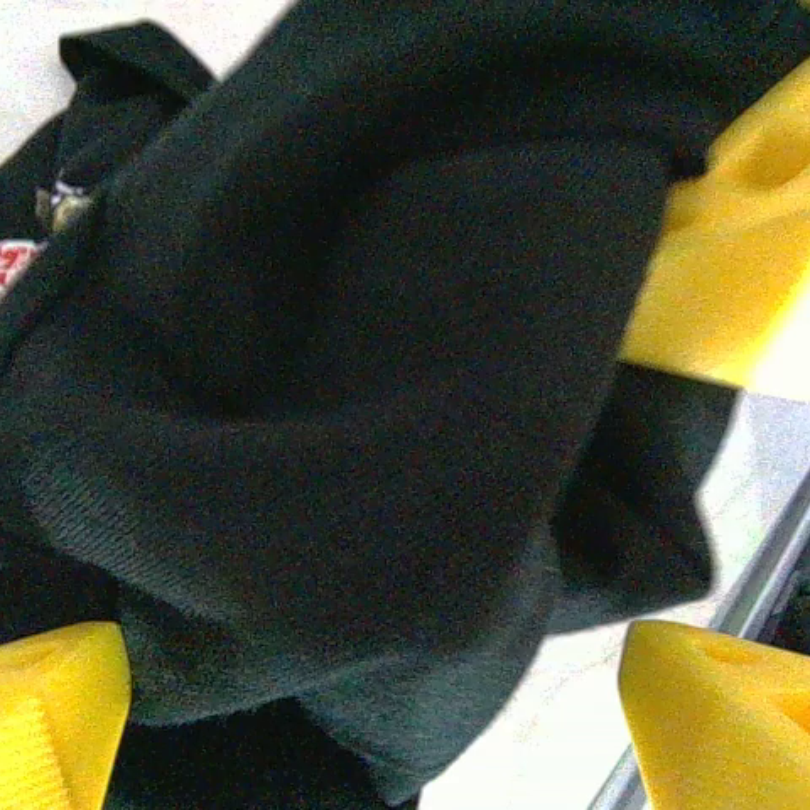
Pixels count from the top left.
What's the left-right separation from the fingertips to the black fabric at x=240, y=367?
Left 1.8 cm
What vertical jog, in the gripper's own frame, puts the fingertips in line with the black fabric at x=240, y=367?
Up 3.9 cm
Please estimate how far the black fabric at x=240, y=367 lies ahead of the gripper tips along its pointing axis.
About 1.2 cm
